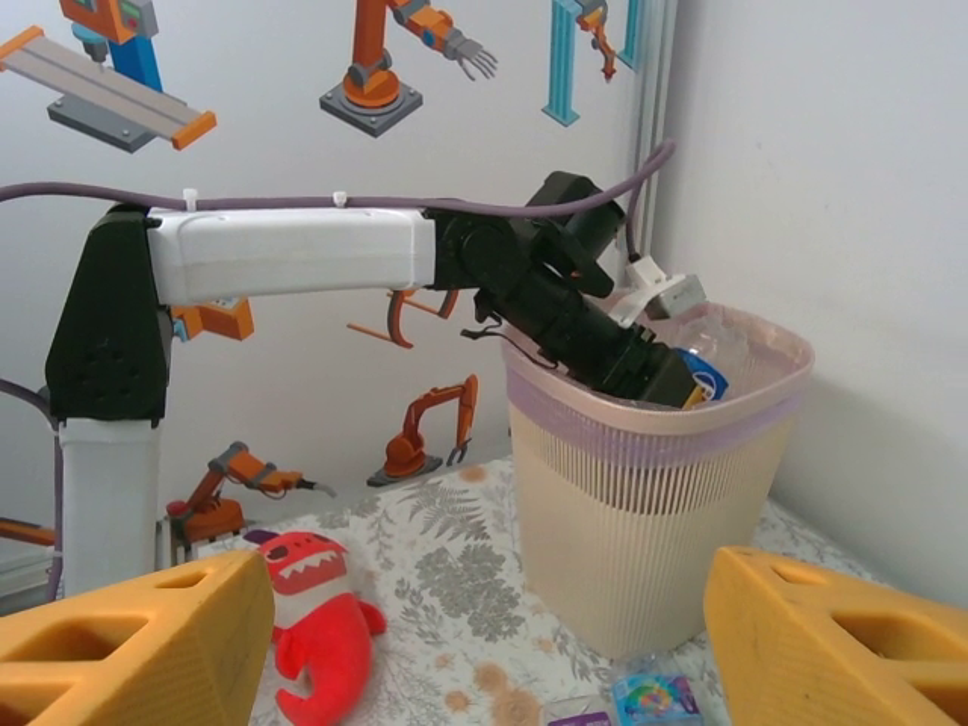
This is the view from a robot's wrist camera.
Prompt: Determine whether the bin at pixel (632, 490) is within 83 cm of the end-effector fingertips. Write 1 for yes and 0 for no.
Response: 1

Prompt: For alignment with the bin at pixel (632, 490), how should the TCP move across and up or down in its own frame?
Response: 12.2 cm right; 24.3 cm down

